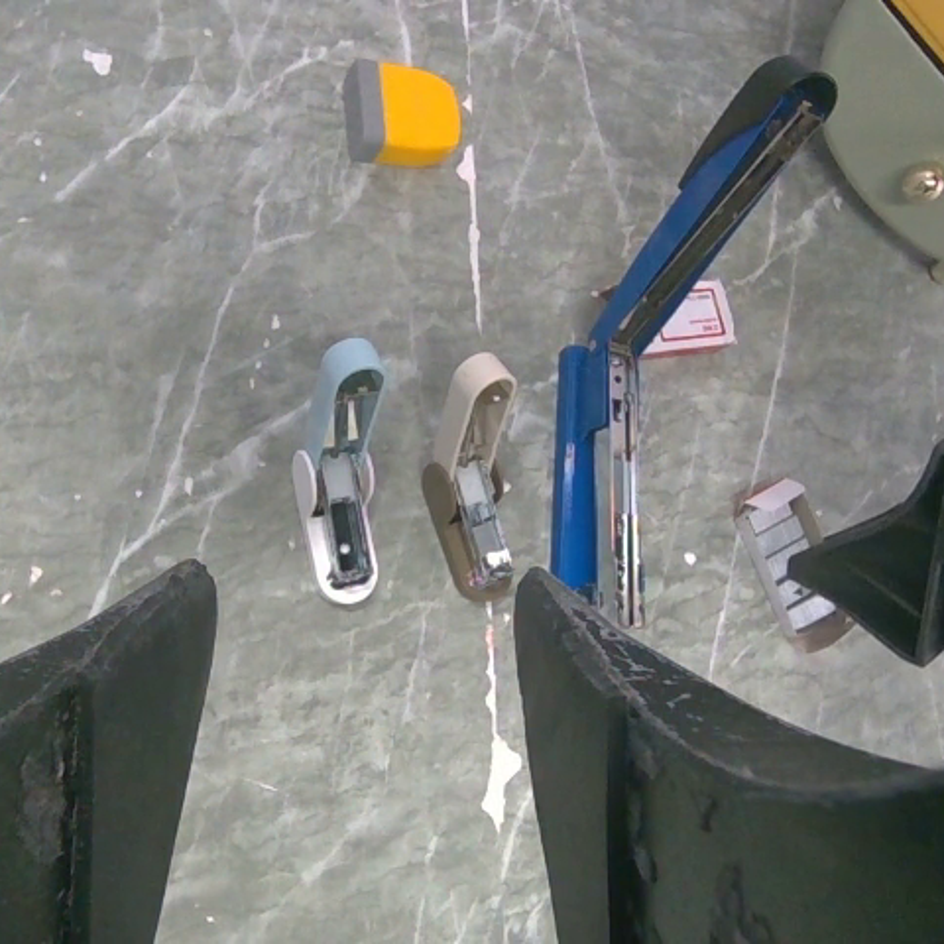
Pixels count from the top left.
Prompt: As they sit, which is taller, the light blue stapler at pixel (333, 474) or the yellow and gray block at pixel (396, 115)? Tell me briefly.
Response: It's the light blue stapler.

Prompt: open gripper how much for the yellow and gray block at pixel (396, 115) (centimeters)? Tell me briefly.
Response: Close to 5.4 centimeters.

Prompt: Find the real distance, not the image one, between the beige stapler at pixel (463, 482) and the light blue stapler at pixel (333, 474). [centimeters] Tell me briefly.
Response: I'd say 5.9 centimeters.

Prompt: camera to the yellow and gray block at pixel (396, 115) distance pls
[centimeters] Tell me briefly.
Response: About 39.2 centimeters.

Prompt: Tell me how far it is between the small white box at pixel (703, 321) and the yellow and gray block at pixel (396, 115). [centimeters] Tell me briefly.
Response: Somewhere around 19.1 centimeters.

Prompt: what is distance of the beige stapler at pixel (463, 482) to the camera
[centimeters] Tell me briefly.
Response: Roughly 37.1 centimeters.

